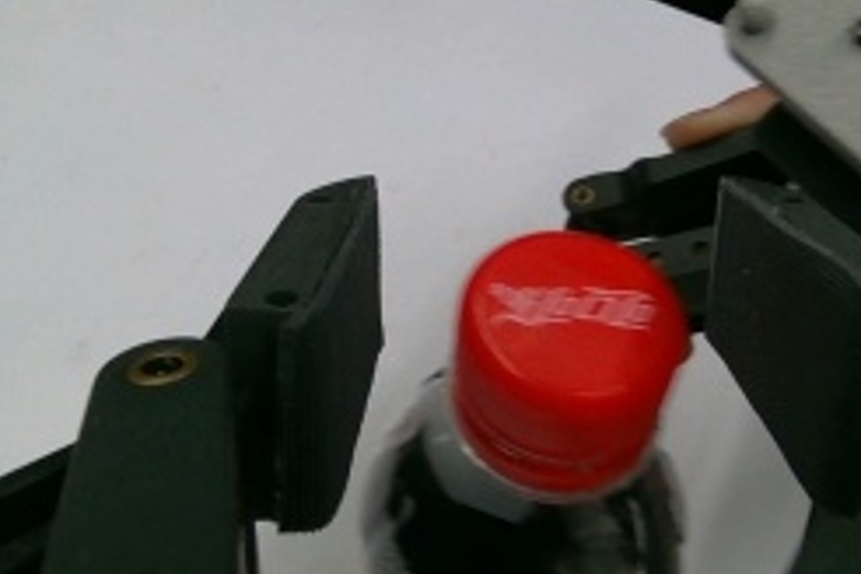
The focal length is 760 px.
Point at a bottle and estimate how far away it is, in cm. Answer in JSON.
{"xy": [519, 516], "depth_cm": 12.3}
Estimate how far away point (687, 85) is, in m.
0.456
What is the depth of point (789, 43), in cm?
12.2
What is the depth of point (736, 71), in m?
0.473
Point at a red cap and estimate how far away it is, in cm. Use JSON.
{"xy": [572, 341], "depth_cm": 10.8}
